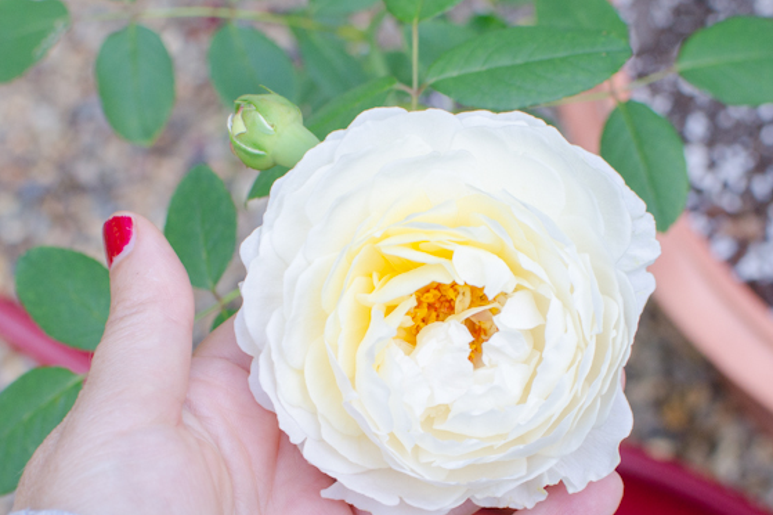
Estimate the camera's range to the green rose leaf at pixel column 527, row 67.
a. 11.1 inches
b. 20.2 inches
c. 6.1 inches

a. 11.1 inches

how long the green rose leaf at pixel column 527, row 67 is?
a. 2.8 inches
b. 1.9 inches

b. 1.9 inches

